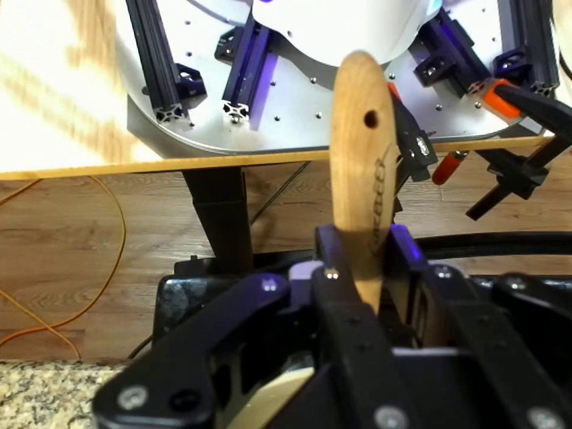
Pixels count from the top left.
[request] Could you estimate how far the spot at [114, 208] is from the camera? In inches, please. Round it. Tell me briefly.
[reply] About 53 inches from the camera.
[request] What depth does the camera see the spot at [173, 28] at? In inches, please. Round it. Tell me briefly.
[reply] Approximately 17 inches.
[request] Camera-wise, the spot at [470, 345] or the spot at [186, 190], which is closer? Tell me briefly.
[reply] the spot at [470, 345]
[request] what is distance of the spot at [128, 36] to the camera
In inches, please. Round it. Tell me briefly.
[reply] It's 17 inches away.
